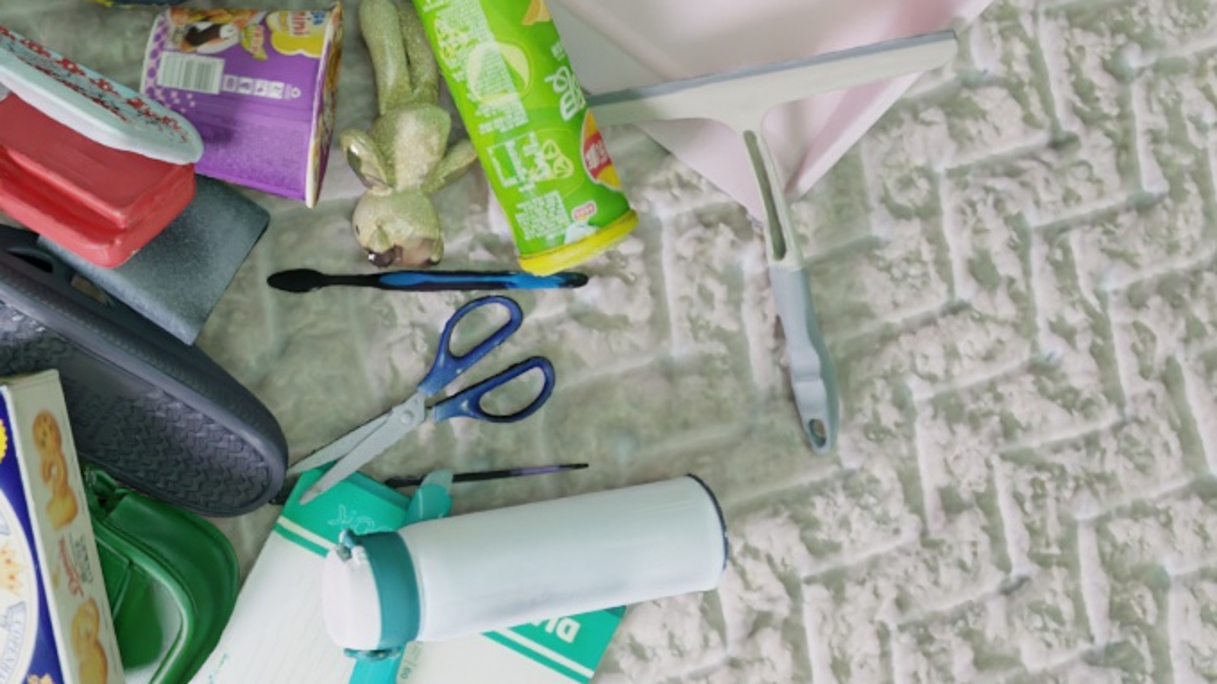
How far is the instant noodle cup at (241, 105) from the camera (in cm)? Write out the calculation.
Edge pixels: (308, 10), (308, 207)
Physical size parallel to the image plane: about 10.7 cm
Size in the image = 207 - 10 = 197 px
Focal length: about 1640 px
Depth = focal length * physical size / size in the image = 1640 * 10.7 / 197 = 89.1 cm
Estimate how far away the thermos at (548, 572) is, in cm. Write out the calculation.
Edge pixels: (322, 601), (725, 526)
Physical size parallel to the image plane: about 22.7 cm
Size in the image = sqrt((725 - 322)^2 + (601 - 526)^2) = 410 px
Depth = focal length * physical size / size in the image = 1640 * 22.7 / 410 = 90.8 cm
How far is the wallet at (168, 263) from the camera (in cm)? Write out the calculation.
Edge pixels: (38, 241), (196, 341)
Physical size parallel to the image plane: about 10.1 cm
Size in the image = sqrt((196 - 38)^2 + (341 - 241)^2) = 187 px
Depth = focal length * physical size / size in the image = 1640 * 10.1 / 187 = 88.6 cm
